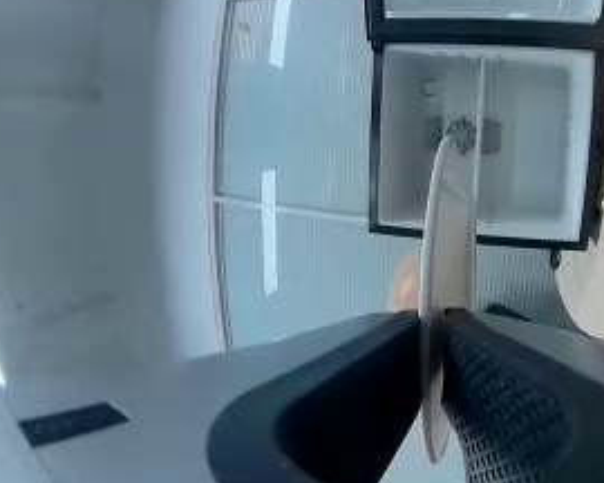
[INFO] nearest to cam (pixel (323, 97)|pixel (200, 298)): Pixel (323, 97)
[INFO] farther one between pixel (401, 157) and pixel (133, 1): Pixel (133, 1)
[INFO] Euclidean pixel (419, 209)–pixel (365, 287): 0.95 metres
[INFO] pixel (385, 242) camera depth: 1.54 metres
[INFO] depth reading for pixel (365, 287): 1.66 metres
